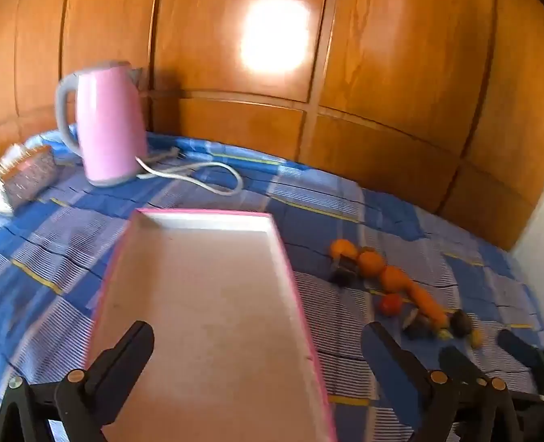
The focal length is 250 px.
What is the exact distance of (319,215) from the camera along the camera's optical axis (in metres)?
0.426

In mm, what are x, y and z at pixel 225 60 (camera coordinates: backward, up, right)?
(-453, 353, -93)

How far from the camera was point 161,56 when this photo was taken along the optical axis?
0.454m

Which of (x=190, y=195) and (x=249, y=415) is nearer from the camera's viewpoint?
(x=249, y=415)

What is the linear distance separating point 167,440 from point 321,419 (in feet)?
0.395

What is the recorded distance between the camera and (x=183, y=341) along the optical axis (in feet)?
0.645

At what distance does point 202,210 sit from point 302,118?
0.321 m

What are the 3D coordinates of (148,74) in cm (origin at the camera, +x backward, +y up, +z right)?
(-48.0, 37.2, -29.2)

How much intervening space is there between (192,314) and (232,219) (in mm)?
146

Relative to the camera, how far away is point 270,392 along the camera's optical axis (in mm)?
172

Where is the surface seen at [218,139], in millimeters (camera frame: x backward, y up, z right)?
(-553, 192, -123)

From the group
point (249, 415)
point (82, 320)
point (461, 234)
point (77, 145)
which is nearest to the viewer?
point (249, 415)

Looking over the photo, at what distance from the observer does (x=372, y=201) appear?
48.0 centimetres

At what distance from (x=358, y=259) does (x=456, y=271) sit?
24.8cm

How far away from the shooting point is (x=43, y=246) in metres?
0.252

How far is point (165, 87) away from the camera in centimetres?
49.6

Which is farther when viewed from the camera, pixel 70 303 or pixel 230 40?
pixel 230 40

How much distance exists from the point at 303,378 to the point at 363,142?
1.576 ft

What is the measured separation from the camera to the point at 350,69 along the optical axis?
42.4cm

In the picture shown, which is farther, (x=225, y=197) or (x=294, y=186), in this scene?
(x=294, y=186)

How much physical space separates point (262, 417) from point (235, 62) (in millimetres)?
588

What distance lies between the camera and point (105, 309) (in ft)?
0.602

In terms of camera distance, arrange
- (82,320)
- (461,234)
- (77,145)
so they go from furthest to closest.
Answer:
1. (461,234)
2. (77,145)
3. (82,320)
